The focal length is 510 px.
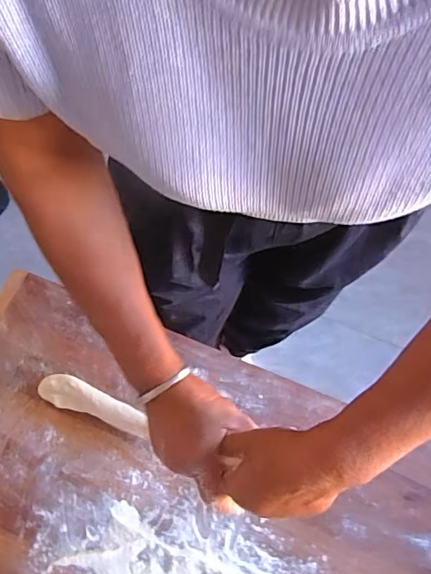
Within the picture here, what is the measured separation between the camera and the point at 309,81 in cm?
24.4

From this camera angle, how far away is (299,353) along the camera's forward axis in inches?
51.78

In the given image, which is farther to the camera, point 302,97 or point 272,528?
point 272,528

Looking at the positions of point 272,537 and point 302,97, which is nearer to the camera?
point 302,97

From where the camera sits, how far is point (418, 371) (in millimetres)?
345

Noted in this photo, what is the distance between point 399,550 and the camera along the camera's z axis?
0.524 m

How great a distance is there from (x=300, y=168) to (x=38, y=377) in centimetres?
42.2

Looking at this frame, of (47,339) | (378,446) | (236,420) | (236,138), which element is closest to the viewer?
(236,138)

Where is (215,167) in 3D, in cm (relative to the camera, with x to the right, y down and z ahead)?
(-0.2, -6.4, 29.2)

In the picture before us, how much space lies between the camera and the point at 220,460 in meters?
0.417

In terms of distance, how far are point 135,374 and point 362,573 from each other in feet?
1.057

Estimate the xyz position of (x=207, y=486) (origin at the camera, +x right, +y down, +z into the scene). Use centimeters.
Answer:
(-0.7, 16.6, 40.7)

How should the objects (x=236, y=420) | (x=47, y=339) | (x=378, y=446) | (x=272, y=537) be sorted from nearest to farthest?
(x=378, y=446), (x=236, y=420), (x=272, y=537), (x=47, y=339)

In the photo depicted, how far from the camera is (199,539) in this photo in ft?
1.669

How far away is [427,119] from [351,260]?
368 mm

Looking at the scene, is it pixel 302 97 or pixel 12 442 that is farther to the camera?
pixel 12 442

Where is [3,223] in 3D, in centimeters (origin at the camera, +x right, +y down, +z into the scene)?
(-56.4, -16.6, 134.1)

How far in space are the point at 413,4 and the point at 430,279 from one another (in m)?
1.315

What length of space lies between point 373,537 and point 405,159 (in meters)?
0.425

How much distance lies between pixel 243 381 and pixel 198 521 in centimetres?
16.8

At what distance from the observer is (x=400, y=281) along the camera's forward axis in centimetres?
144.2

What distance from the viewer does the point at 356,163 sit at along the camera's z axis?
27.1cm

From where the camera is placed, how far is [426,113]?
24.3cm
